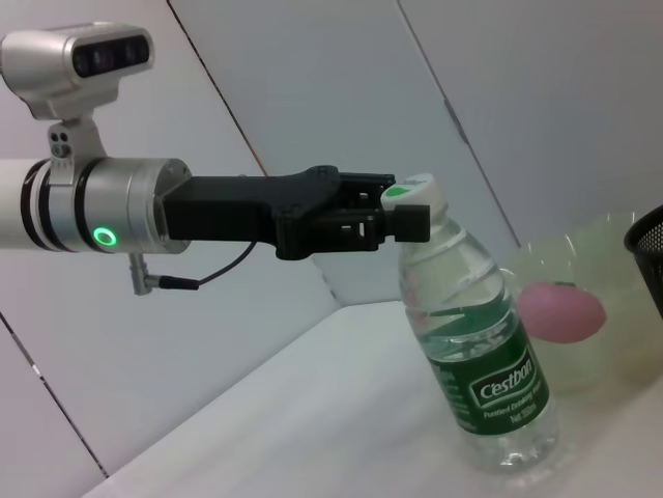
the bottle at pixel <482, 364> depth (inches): 14.2
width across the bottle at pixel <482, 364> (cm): 6.2
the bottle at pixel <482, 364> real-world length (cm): 18.4
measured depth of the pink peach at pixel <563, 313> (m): 0.461
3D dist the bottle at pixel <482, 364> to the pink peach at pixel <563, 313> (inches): 5.2
